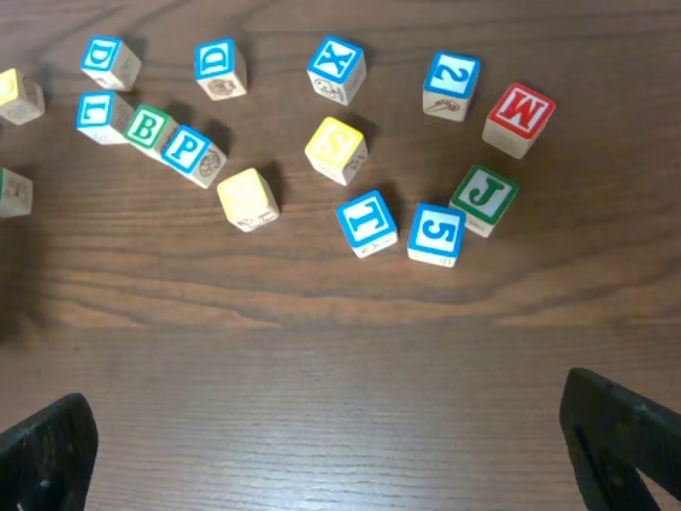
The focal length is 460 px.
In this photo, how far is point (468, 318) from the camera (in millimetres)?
298

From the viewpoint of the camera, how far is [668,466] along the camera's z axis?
0.070 metres

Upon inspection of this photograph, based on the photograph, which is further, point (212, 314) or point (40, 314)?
point (40, 314)

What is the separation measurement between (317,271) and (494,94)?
0.175 meters

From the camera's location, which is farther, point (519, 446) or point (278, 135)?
point (278, 135)

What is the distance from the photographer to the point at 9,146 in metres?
0.389

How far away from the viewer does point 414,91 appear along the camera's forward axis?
337 millimetres

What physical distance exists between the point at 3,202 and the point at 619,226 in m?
0.442

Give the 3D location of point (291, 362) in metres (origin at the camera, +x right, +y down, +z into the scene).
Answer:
(-0.033, 0.072, 0.310)

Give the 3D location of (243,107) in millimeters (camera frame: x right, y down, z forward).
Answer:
(-77, -117, 357)

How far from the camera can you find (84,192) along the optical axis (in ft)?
1.199

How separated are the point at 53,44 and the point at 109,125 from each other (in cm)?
14.4

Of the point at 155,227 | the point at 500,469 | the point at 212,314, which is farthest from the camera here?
the point at 155,227

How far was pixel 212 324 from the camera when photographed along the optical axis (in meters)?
0.325

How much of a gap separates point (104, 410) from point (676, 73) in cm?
45.5

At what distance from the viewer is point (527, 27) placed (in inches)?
13.13

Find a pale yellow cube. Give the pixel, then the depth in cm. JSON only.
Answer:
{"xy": [248, 196], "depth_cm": 30.7}

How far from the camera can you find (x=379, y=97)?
0.340 m
